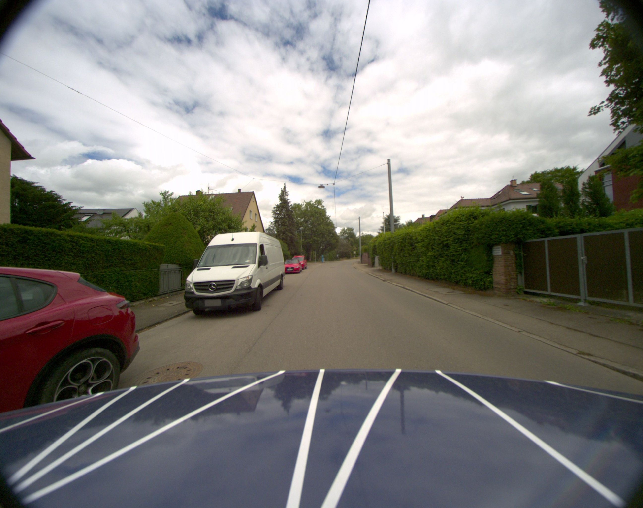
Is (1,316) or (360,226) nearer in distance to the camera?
(1,316)

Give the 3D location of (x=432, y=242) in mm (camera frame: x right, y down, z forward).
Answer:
(5250, -683, 10770)

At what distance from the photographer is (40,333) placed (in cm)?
194

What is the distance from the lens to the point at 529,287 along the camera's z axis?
6934 mm

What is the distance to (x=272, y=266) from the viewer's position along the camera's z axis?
909cm

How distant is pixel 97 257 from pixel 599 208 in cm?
1764

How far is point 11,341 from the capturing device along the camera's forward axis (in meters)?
1.77

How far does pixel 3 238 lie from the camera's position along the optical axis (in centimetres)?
438

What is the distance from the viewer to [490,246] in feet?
24.1

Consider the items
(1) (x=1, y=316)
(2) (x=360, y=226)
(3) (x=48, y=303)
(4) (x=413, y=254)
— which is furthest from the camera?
(2) (x=360, y=226)

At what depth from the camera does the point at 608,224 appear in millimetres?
7910

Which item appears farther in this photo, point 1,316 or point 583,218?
point 583,218

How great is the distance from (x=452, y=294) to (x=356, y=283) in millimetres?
5816

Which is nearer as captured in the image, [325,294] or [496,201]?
[325,294]

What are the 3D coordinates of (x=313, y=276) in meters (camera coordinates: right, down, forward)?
(-0.79, 1.66, 19.07)

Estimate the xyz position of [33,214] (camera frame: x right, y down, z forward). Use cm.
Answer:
(-2562, -375, 2001)

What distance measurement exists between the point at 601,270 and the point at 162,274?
43.1 feet

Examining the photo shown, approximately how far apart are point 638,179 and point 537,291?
363cm

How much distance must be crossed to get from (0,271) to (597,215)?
59.3 feet

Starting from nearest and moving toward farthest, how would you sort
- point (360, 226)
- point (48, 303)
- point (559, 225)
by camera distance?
point (48, 303) < point (559, 225) < point (360, 226)

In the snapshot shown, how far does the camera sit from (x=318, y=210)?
5326 cm

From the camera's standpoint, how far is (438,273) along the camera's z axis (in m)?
10.7

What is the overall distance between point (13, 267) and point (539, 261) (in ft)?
41.5
